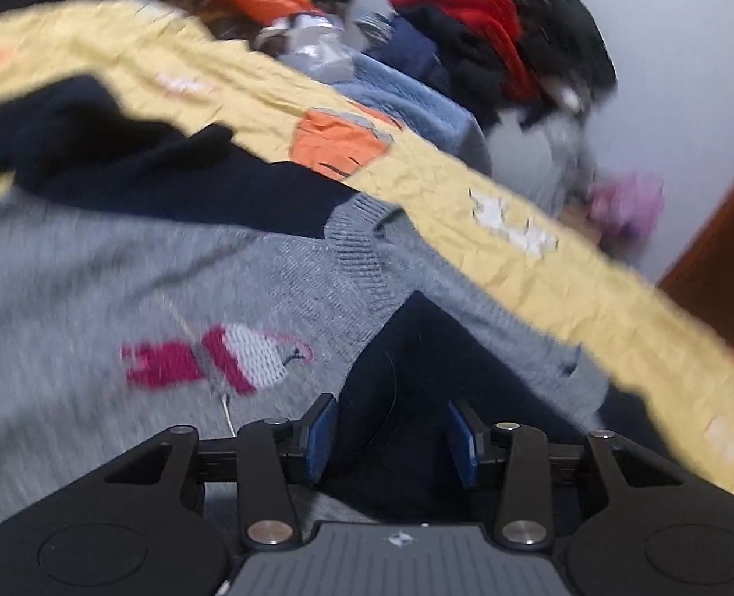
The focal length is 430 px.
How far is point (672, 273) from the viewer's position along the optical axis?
175.1 centimetres

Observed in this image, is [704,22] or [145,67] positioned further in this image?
[704,22]

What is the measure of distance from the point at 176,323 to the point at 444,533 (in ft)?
0.48

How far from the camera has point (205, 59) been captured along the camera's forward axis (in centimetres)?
43.7

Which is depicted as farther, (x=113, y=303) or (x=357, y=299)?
(x=357, y=299)

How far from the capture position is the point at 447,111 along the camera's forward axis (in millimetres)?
680

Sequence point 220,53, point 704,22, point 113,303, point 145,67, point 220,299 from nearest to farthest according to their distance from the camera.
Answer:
1. point 113,303
2. point 220,299
3. point 145,67
4. point 220,53
5. point 704,22

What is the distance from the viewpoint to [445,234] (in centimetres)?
33.3

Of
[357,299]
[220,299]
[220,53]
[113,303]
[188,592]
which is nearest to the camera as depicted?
[188,592]

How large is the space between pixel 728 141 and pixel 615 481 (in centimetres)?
224.9

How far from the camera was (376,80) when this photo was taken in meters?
0.71

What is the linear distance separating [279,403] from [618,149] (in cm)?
214.9

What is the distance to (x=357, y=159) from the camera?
370mm

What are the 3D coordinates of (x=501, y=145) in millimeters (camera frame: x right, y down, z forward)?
(498, -578, 1505)

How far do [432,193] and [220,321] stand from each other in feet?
0.83

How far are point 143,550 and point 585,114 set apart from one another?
2.23 m

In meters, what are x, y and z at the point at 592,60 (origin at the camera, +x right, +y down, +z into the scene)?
(0.994, -1.083, 1.550)

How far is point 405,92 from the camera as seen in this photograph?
70.4 centimetres

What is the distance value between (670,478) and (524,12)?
1762 millimetres

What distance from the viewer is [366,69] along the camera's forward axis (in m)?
0.72

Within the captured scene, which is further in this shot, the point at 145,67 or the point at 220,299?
the point at 145,67

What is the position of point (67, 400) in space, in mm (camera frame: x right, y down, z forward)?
(-103, 34, 120)

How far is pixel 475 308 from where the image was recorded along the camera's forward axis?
260mm
